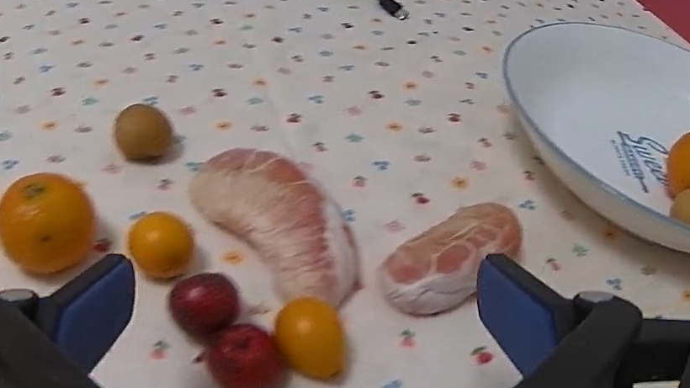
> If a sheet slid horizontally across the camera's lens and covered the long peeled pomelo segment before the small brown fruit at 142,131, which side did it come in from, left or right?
right
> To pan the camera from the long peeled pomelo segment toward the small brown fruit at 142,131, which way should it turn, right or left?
left
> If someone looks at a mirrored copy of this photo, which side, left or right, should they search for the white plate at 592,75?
left
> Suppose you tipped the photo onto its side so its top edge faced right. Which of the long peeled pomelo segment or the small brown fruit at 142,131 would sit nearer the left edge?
the long peeled pomelo segment
